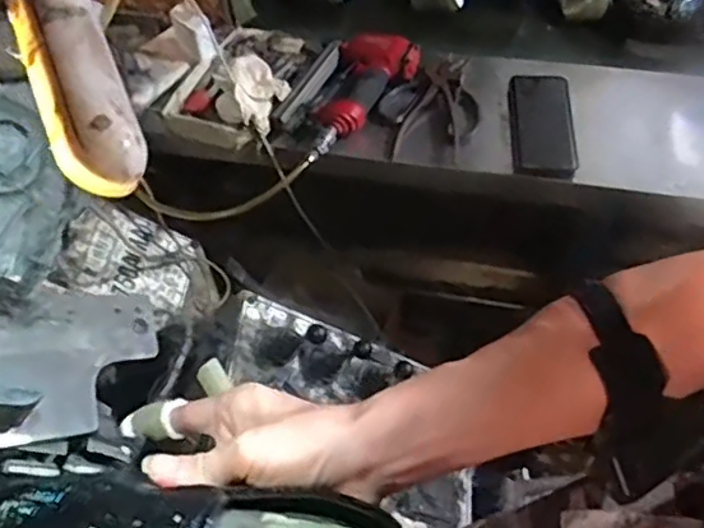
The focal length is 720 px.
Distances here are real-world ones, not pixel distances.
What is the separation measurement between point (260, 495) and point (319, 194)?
103.7 centimetres

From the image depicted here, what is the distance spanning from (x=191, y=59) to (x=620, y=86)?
0.61m

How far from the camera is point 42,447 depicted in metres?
0.44

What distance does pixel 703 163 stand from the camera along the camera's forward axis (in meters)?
0.90

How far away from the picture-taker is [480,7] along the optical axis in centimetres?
113.1

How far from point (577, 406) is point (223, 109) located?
0.72m

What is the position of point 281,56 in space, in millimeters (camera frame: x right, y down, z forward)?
(-108, -316, 1085)

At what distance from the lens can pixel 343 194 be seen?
4.602 ft

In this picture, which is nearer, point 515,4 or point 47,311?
point 47,311

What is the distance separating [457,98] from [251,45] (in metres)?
0.32

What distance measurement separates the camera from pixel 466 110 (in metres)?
0.99

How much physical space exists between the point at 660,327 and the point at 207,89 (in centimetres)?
76.7

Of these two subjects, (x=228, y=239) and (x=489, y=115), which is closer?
(x=489, y=115)

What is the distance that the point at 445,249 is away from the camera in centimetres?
149.9

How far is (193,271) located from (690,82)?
77.2 cm

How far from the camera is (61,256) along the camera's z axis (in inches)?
38.58

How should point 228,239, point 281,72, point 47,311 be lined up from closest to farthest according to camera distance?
point 47,311, point 281,72, point 228,239

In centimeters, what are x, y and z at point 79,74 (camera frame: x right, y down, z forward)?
(-7.8, -5.5, 20.9)

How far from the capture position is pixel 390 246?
59.38 inches

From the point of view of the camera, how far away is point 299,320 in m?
0.86

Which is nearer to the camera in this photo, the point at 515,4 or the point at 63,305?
the point at 63,305

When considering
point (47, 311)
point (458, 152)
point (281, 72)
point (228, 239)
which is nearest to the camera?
point (47, 311)

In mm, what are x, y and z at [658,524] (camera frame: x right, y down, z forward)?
(205, 174, 475)
